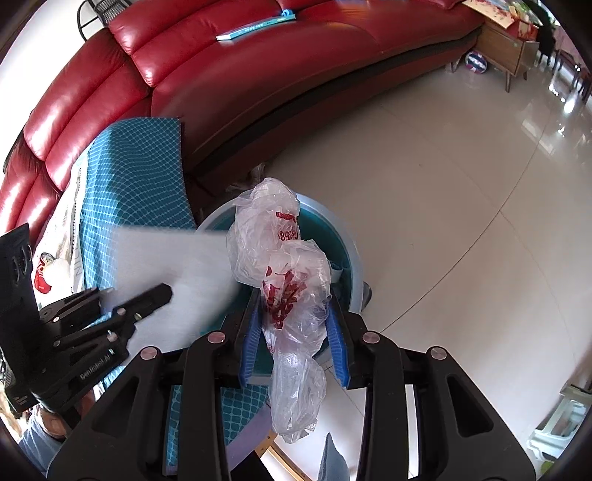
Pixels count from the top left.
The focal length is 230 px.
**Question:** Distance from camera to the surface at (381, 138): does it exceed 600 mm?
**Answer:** Yes

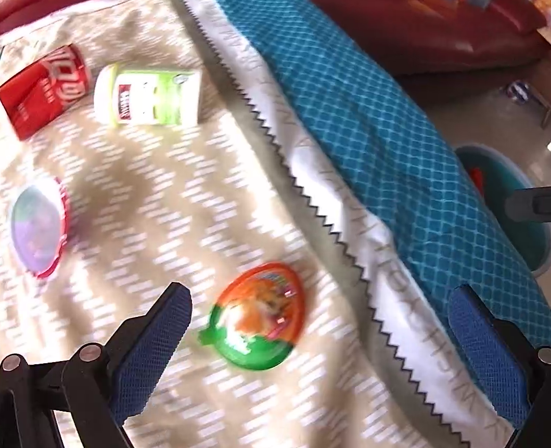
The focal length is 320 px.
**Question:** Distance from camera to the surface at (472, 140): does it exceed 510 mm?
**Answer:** Yes

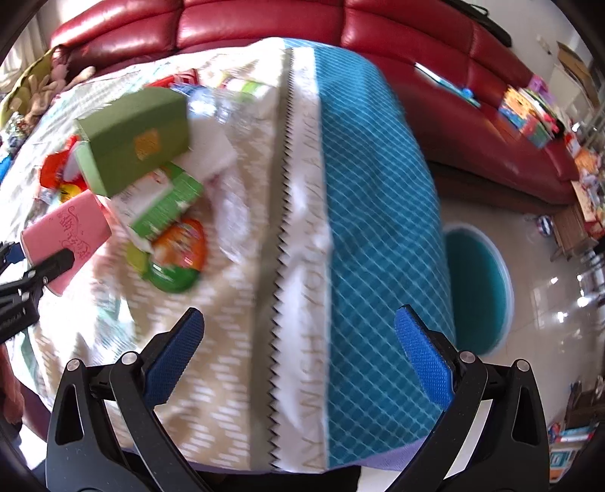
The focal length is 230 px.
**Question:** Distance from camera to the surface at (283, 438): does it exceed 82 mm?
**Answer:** Yes

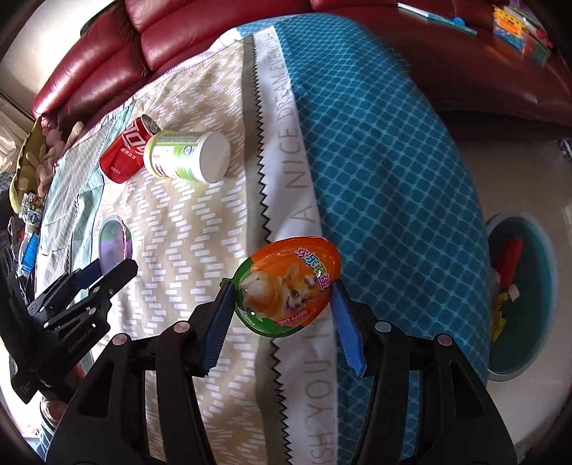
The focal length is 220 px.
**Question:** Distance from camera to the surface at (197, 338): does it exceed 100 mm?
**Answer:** No

